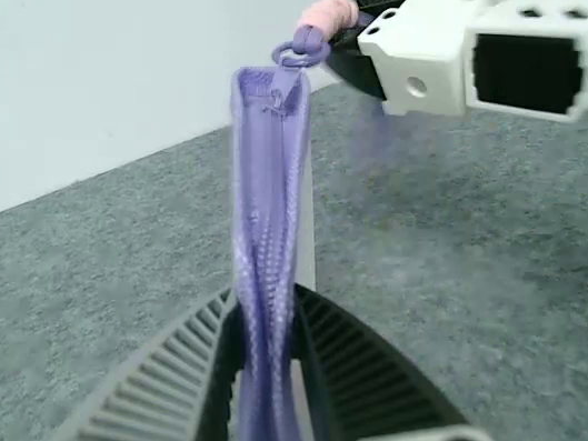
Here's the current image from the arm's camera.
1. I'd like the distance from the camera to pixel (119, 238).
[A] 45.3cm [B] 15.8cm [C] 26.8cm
[A] 45.3cm
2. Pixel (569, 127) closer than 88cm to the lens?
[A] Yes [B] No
[A] Yes
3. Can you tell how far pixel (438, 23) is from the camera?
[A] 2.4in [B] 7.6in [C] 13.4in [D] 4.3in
[B] 7.6in
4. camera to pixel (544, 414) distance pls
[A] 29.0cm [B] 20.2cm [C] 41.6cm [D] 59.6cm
[A] 29.0cm
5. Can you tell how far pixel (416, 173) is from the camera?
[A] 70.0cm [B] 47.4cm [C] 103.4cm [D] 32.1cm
[B] 47.4cm
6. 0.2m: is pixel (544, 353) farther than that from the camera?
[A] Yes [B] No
[A] Yes
